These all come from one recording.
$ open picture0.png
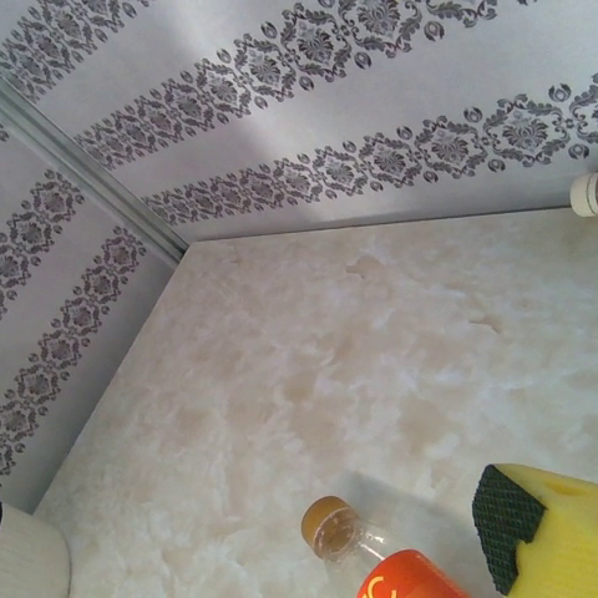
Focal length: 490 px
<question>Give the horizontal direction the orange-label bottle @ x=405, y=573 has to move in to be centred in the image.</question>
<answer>left</answer>
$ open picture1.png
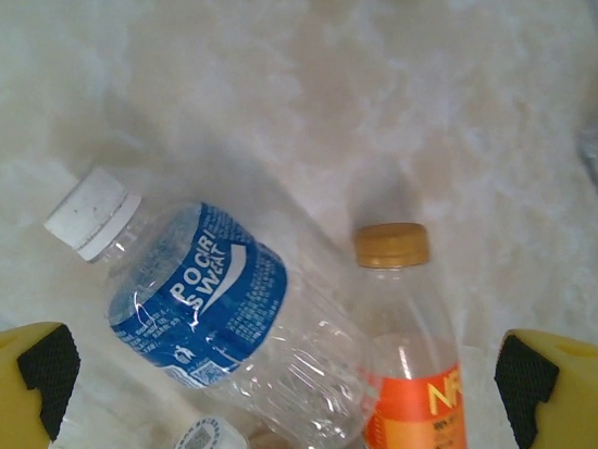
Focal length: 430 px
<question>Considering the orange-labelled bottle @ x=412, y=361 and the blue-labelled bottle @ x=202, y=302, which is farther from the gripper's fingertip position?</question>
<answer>the orange-labelled bottle</answer>
